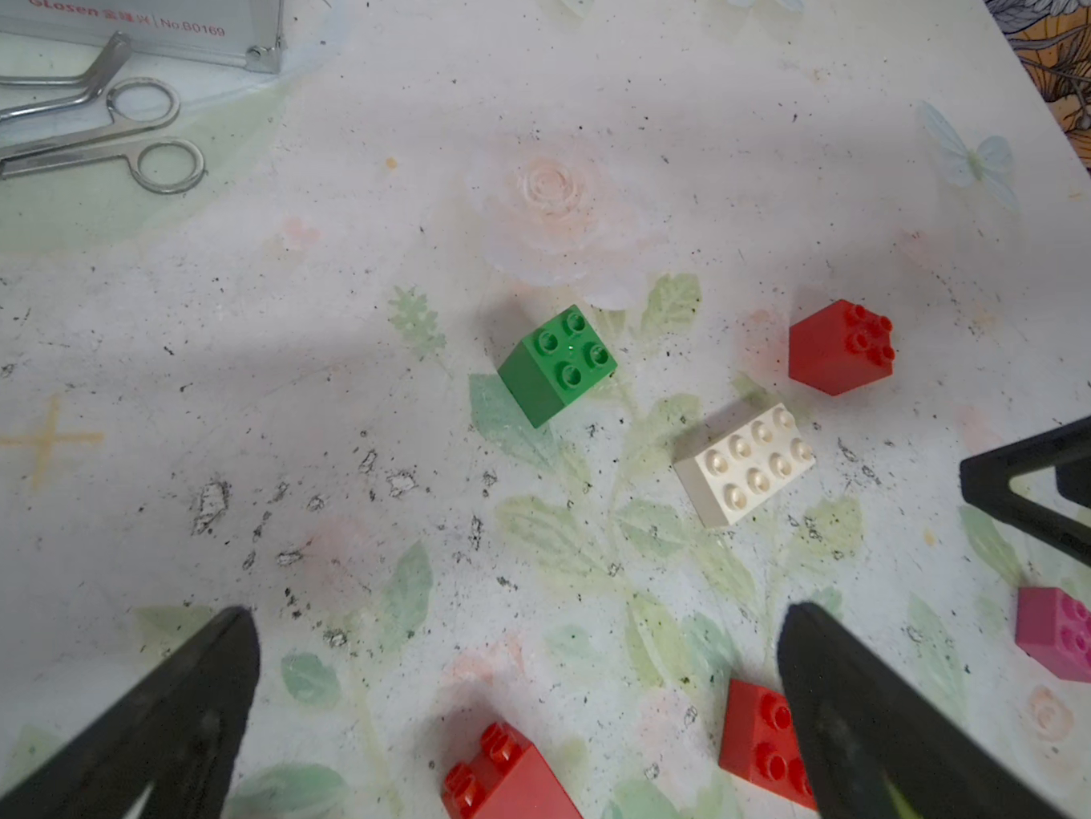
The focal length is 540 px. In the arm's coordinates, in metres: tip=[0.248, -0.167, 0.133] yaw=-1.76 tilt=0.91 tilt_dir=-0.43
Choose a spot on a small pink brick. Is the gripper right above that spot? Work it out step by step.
Small pink brick: at (1064, 635)
Going straight down, the gripper lands at: (429, 606)
Error right in the image ~ 0.322 m
Error up in the image ~ -0.018 m
Image right, in the arm's axes = (cos(yaw), sin(yaw)) = (cos(-1.76), sin(-1.76)) = (-0.188, -0.982)
Image up, in the arm's axes = (-sin(yaw), cos(yaw)) = (0.982, -0.188)
Move = error right * image right + error up * image up = 0.322 * (-0.188, -0.982) + (-0.018) * (0.982, -0.188) = (-0.078, -0.313) m
Goal = tip + move = (0.248, -0.167) + (-0.078, -0.313) = (0.170, -0.480) m
Distance to move = sqrt((-0.078)**2 + (-0.313)**2) = 0.323 m
Lined up (within 0.02 m)? 0.323 >= 0.02, so no
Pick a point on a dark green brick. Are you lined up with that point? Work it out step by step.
Dark green brick: at (561, 361)
Going straight down, the gripper lands at: (429, 606)
Error right in the image ~ 0.044 m
Error up in the image ~ 0.087 m
Image right, in the arm's axes = (cos(yaw), sin(yaw)) = (cos(-1.76), sin(-1.76)) = (-0.188, -0.982)
Image up, in the arm's axes = (-sin(yaw), cos(yaw)) = (0.982, -0.188)
Move = error right * image right + error up * image up = 0.044 * (-0.188, -0.982) + 0.087 * (0.982, -0.188) = (0.077, -0.060) m
Goal = tip + move = (0.248, -0.167) + (0.077, -0.060) = (0.325, -0.227) m
Distance to move = sqrt(0.077**2 + (-0.060)**2) = 0.098 m
Lined up (within 0.02 m)? 0.098 >= 0.02, so no
